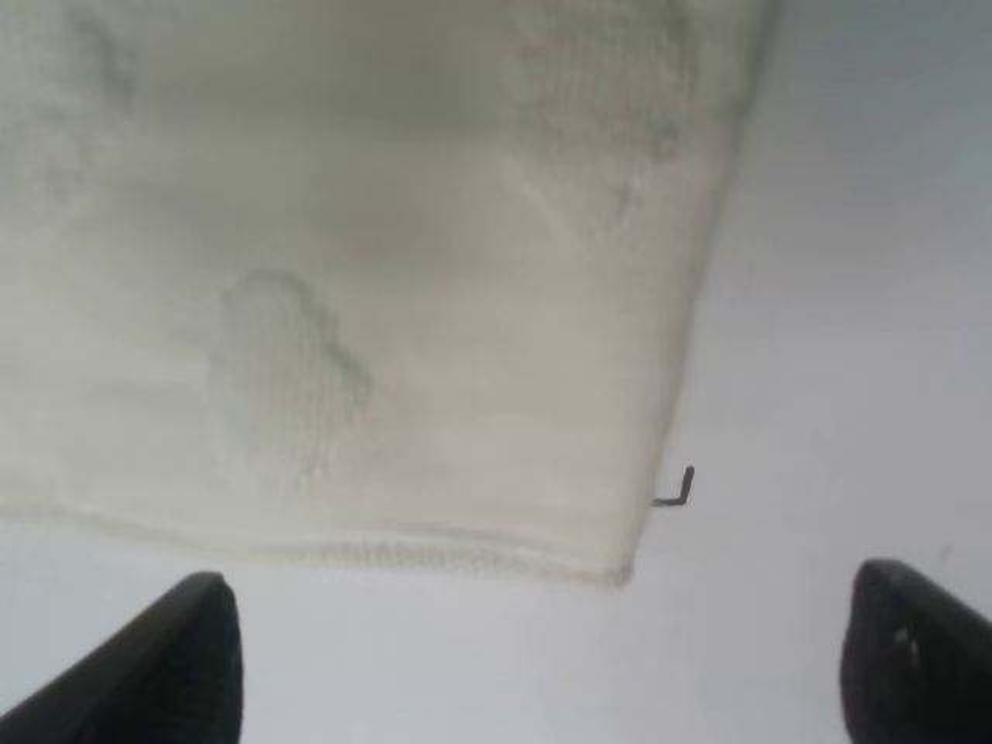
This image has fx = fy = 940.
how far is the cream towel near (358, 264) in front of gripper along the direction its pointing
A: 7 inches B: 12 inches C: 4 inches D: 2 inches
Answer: D
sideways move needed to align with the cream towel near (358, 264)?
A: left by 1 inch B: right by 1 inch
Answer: A
